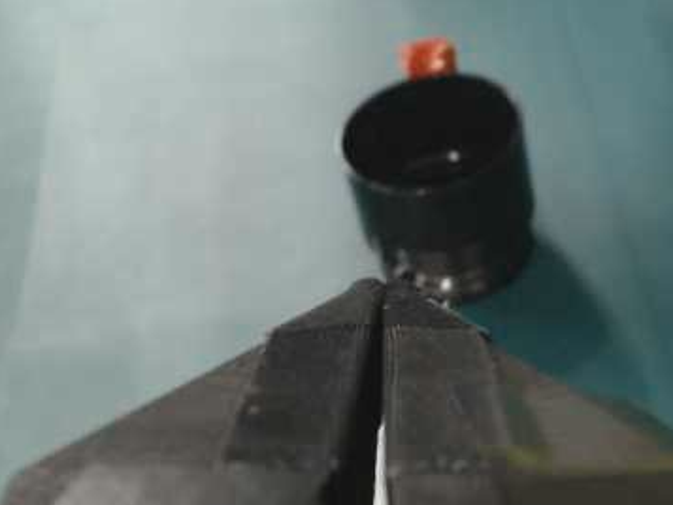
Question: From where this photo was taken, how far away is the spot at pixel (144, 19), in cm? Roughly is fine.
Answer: The spot at pixel (144, 19) sits about 71 centimeters away.

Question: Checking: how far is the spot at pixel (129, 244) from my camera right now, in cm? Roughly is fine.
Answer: Close to 55 centimeters.

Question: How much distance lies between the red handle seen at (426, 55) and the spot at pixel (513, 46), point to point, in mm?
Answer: Somewhere around 92 millimeters.

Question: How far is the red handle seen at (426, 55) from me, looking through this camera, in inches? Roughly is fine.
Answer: Somewhere near 21 inches.

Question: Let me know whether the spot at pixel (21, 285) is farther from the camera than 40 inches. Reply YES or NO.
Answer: NO.

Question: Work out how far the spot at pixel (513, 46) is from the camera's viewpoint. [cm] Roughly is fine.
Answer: Somewhere near 60 centimeters.

